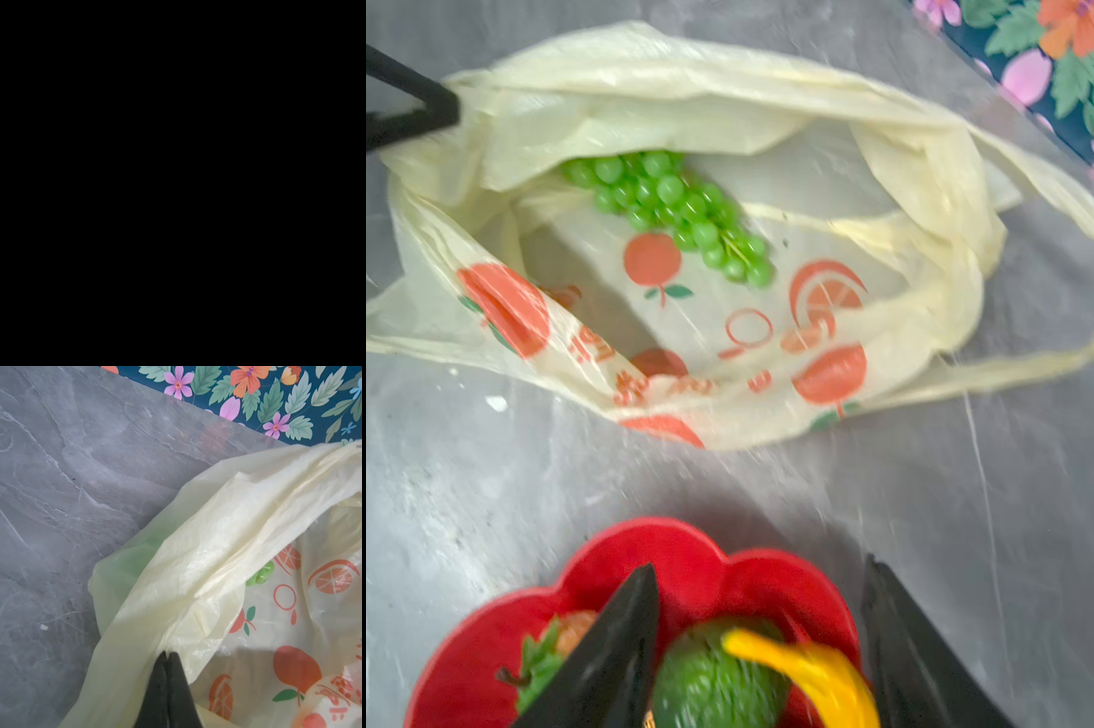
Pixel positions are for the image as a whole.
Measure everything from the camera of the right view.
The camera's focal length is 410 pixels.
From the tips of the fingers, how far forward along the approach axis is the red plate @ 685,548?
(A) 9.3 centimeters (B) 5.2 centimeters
A
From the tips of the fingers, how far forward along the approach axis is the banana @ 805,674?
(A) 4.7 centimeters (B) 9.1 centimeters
A
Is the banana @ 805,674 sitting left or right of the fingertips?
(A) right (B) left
A
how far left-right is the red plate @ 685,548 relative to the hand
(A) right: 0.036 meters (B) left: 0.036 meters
B
